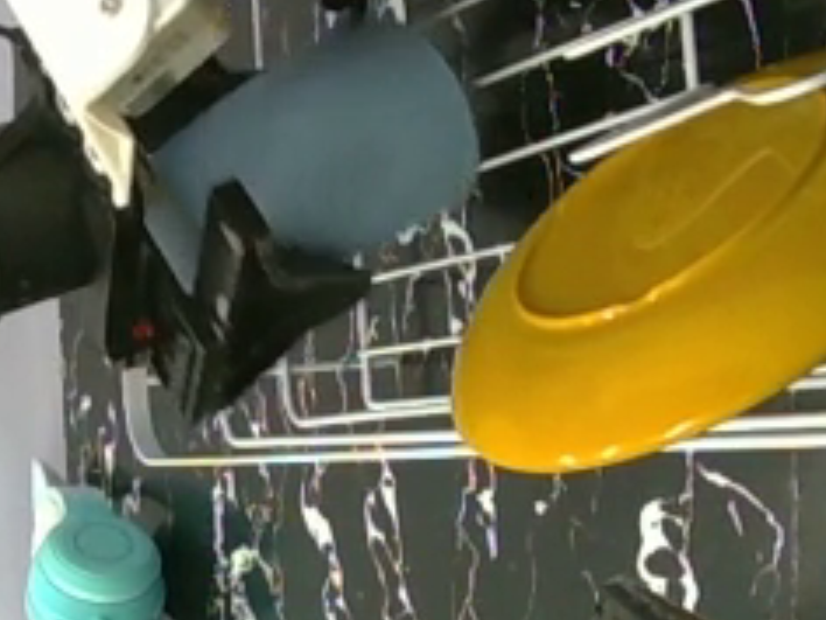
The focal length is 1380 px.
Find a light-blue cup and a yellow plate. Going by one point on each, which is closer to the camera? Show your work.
Light-blue cup: pixel (348, 138), depth ≈ 41.3 cm
Yellow plate: pixel (687, 278), depth ≈ 29.6 cm
Depths: 29.6 < 41.3
Closer to the camera: yellow plate
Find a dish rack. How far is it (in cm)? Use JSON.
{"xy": [362, 394], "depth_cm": 60.4}
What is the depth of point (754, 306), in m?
0.279
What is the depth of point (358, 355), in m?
0.604
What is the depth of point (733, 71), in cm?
41.4
